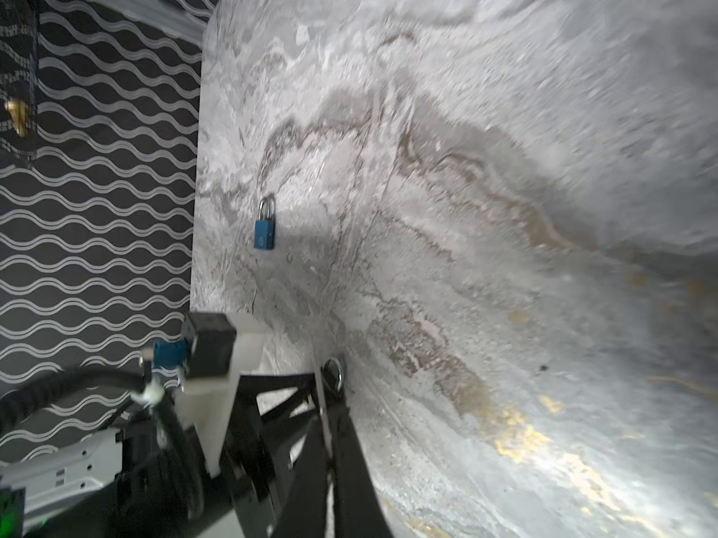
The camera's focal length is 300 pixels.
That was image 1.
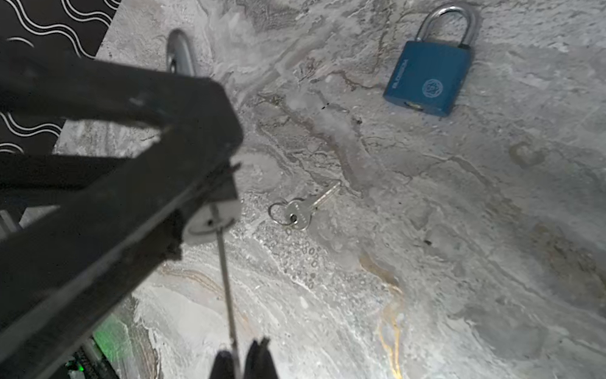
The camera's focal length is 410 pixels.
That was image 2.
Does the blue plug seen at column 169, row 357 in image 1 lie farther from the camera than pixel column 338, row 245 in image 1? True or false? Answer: False
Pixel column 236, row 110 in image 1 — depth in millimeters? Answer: Approximately 469 millimeters
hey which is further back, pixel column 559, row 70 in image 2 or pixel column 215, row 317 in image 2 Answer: Pixel column 215, row 317 in image 2
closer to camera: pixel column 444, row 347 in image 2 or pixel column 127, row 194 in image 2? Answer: Pixel column 127, row 194 in image 2
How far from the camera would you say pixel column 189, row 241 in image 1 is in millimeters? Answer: Approximately 729 millimeters
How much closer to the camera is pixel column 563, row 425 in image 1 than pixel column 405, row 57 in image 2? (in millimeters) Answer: 95 millimeters
